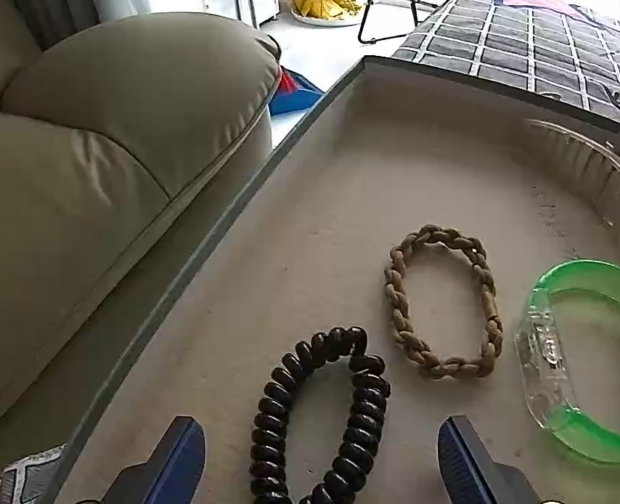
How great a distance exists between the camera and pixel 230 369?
13.7 cm

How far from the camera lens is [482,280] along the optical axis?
0.505ft

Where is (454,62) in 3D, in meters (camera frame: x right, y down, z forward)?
(0.105, -0.144, 0.301)

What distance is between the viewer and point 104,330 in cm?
41.5

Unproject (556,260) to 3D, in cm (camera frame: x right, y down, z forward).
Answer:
(10.1, 0.1, 16.5)

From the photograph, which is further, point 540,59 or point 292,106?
point 292,106

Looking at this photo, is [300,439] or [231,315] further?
[231,315]

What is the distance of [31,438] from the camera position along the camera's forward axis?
361mm

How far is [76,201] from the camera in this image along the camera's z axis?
368 millimetres

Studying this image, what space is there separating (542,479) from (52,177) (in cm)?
43.6

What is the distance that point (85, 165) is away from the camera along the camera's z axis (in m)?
0.383

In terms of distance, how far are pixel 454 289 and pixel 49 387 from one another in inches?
15.58

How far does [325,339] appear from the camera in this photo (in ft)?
0.443

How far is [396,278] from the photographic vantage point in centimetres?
15.5

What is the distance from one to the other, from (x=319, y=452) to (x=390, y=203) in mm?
108

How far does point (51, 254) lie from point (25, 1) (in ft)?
2.277

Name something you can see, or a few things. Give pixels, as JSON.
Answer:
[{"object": "black spiral hair tie", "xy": [320, 429]}, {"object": "tan braided bracelet", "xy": [443, 313]}]

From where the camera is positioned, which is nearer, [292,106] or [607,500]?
[607,500]
